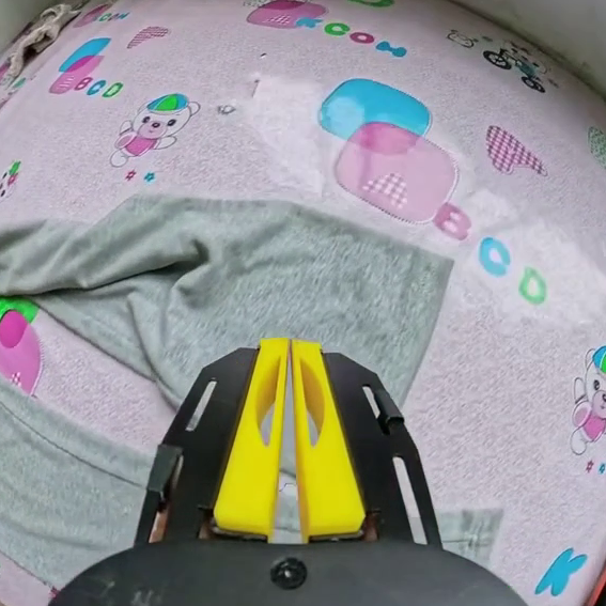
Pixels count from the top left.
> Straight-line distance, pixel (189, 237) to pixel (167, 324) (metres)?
Roughly 0.077 meters.
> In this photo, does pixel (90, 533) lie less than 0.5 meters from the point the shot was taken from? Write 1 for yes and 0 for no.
1
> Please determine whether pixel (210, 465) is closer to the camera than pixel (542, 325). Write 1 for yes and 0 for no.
1
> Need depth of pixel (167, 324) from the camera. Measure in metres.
Around 0.238 meters.
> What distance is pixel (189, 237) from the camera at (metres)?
It's about 0.248 meters away.
